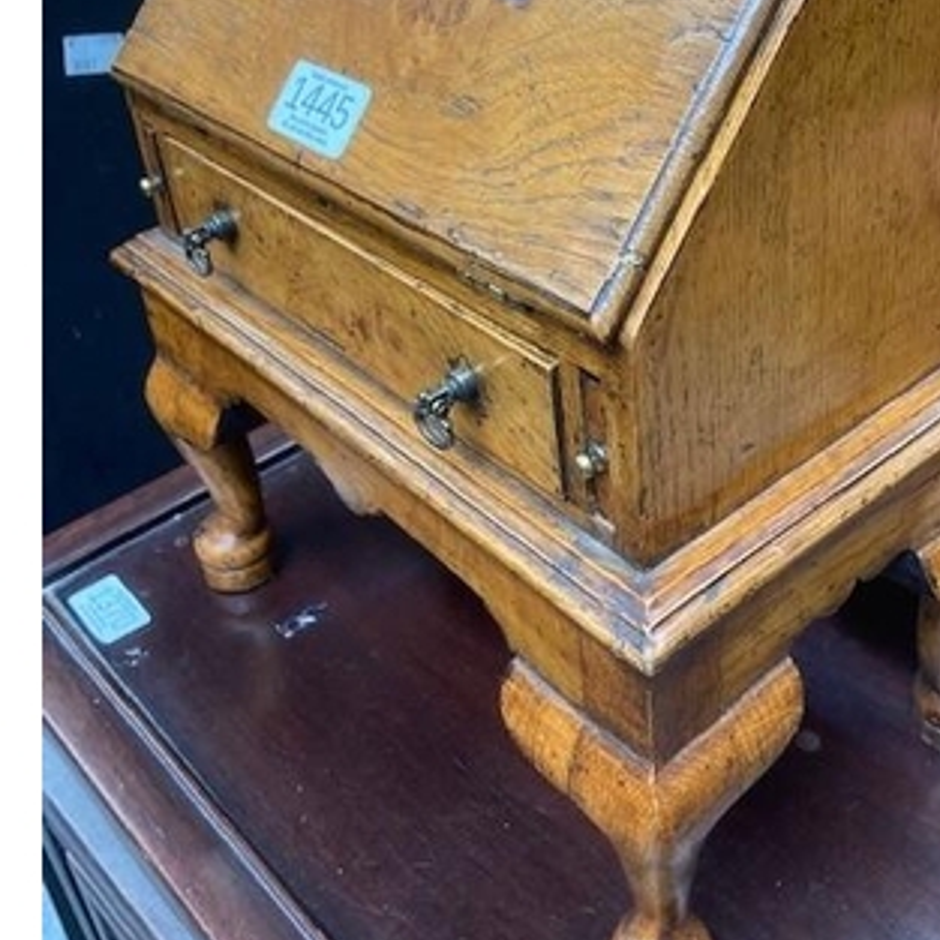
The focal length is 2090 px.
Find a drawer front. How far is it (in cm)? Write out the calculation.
Pixel: (373, 313)
Opposite edges: (157, 148), (560, 451)
Apparent size = sqrt((560 - 157)^2 + (451 - 148)^2) = 504 px
Real size ≈ 22.4 cm
Depth = focal length * real size / apparent size = 2090 * 22.4 / 504 = 92.9 cm
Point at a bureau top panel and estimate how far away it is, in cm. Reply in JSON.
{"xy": [479, 10], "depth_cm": 88.0}
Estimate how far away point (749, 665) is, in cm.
89.3
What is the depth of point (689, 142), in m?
0.795
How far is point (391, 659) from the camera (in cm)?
115.5
